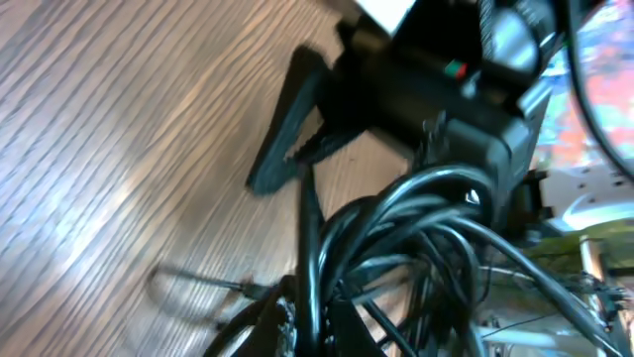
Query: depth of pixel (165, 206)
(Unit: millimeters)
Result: 256 millimeters
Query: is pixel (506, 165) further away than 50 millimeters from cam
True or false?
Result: true
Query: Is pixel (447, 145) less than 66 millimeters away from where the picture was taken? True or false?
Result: false
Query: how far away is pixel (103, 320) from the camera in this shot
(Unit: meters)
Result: 0.214 meters
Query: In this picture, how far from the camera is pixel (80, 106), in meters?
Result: 0.232 meters
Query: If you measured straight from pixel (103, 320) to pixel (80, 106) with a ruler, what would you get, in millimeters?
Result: 152 millimeters
